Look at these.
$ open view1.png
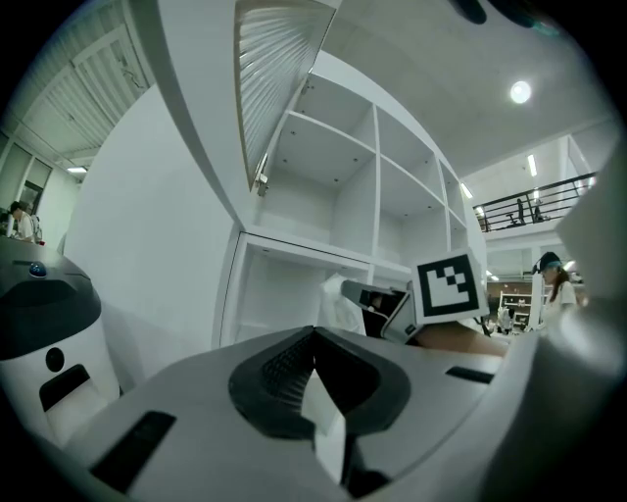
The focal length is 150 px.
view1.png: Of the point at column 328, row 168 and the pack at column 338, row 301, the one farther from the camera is the point at column 328, row 168.
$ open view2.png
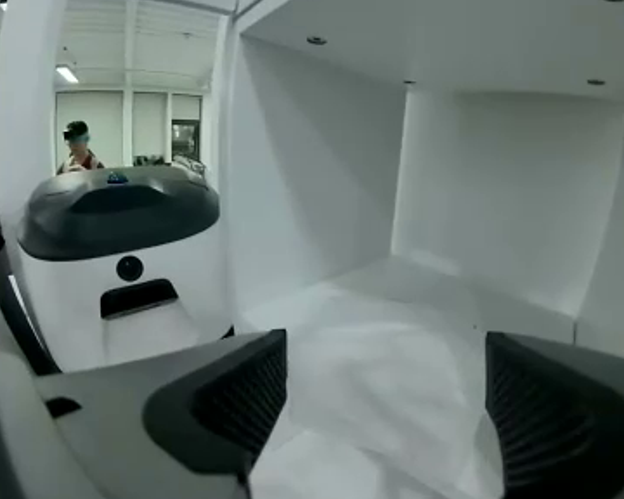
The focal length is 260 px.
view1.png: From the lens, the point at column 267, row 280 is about 46.9 centimeters away.
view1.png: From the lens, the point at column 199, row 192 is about 42.1 centimeters away.
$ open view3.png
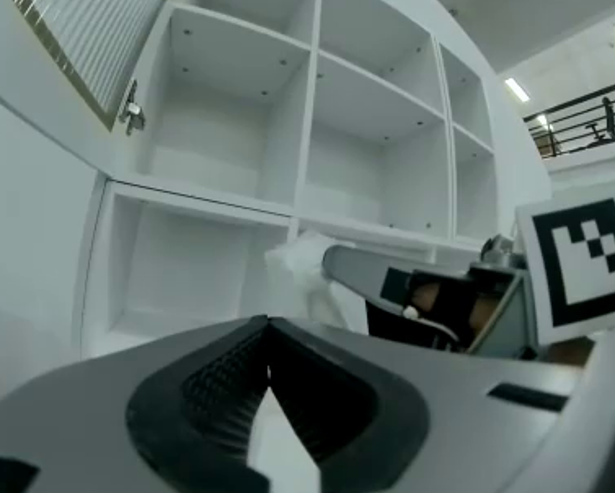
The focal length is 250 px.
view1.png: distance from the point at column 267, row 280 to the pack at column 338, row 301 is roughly 29.6 centimeters
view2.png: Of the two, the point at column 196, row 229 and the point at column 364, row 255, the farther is the point at column 196, row 229.
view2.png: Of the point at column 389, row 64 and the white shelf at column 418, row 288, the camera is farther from the white shelf at column 418, row 288.
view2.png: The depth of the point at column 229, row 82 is 17.9 centimeters.
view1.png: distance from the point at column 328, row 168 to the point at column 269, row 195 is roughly 23.2 centimeters
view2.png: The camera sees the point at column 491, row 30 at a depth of 9.7 centimeters.
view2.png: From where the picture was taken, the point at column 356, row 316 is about 25.2 centimeters away.
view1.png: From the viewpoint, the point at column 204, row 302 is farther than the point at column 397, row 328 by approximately 26.7 centimeters.
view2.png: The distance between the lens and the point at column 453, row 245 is 30.7 centimeters.
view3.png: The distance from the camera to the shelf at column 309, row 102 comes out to 38.0 centimeters.
